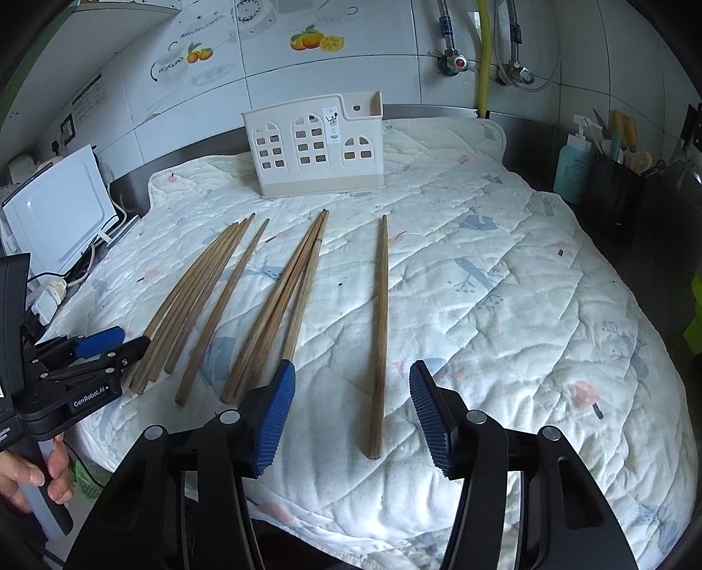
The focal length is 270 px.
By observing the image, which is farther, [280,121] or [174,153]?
[174,153]

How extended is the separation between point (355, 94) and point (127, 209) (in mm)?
680

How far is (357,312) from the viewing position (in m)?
0.190

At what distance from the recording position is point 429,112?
0.397m

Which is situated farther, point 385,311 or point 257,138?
point 257,138

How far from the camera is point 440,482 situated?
10.4 cm

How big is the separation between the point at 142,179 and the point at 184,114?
0.686 ft

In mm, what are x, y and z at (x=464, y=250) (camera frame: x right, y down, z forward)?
(104, -44, 229)

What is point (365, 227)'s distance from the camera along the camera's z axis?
10.88 inches

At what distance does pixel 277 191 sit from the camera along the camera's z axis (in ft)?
1.233

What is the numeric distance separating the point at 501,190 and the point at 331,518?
42.5 cm

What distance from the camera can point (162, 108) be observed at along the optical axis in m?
0.384

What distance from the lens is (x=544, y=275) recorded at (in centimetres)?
19.3

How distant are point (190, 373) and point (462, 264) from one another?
228mm

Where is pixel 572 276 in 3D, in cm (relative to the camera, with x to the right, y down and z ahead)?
(20.8, -2.0, 18.8)

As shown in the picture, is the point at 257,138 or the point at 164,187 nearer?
the point at 257,138

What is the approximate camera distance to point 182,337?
18.6cm

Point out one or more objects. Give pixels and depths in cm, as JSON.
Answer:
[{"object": "lone chopstick", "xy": [380, 333], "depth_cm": 16.9}, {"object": "quilted blanket", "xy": [505, 307], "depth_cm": 17.5}, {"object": "cream plastic holder", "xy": [314, 149], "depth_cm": 32.3}]
